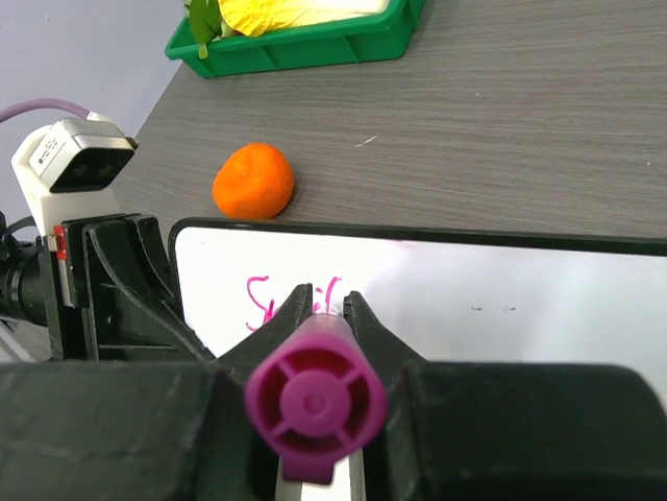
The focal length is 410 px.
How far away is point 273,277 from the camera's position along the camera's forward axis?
21.5 cm

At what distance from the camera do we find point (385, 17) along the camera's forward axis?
0.39 metres

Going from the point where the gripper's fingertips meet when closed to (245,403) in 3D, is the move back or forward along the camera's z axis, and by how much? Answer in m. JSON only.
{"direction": "back", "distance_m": 0.104}

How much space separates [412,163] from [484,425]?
0.36 metres

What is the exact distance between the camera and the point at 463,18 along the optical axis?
419 mm

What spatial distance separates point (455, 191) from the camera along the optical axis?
0.34 meters

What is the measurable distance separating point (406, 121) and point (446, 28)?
0.12 metres

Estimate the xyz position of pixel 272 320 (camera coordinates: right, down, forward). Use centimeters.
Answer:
(-1.7, 1.9, 11.0)

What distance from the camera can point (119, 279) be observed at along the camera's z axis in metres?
0.24

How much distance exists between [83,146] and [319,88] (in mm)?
311

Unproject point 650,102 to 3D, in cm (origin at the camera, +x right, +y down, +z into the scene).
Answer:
(23.3, -10.9, 29.8)

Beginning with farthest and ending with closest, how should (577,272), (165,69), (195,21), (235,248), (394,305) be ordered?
(165,69) → (195,21) → (235,248) → (394,305) → (577,272)

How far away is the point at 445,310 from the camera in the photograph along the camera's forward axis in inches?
6.82

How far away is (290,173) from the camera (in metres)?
0.40

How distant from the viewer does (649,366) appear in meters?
0.14

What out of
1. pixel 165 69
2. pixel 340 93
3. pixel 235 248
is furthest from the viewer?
pixel 165 69

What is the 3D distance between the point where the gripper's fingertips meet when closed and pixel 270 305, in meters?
0.08

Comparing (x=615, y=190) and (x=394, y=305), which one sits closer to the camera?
(x=394, y=305)

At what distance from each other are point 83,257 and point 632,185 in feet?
1.19

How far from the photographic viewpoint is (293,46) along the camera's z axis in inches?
18.37

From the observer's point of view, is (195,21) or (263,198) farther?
(195,21)

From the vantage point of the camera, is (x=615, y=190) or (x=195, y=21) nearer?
(x=615, y=190)

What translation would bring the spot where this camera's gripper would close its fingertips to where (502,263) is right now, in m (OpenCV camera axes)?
(0.068, -0.013, 0.008)

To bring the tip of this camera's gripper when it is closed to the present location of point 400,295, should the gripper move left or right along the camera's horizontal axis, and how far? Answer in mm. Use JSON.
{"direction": "right", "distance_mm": 32}

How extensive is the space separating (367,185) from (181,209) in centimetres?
25.0

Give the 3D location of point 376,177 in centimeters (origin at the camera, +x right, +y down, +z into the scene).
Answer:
(3.9, -6.8, 38.6)

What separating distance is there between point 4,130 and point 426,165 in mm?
563
